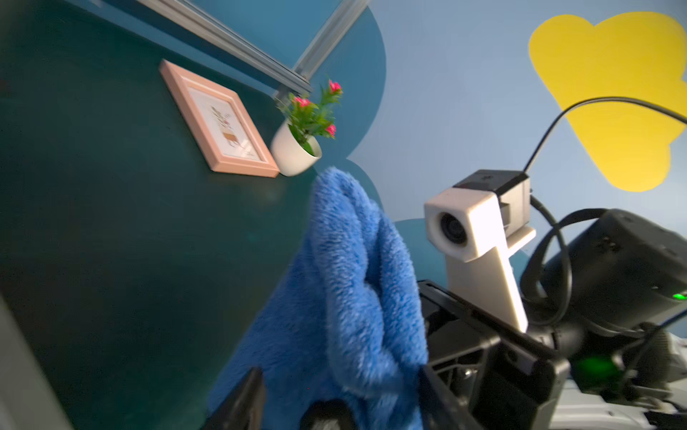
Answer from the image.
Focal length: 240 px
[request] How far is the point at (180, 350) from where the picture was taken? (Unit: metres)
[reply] About 0.225 metres.
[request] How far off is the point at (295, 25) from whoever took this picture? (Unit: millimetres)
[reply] 537 millimetres or so.
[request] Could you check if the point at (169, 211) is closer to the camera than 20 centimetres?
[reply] nope
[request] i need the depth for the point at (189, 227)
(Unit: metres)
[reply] That's 0.290 metres.
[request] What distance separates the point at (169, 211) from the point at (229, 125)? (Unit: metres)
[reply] It comes to 0.199 metres.
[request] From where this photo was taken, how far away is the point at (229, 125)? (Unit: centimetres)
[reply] The camera is 41.7 centimetres from the point at (229, 125).
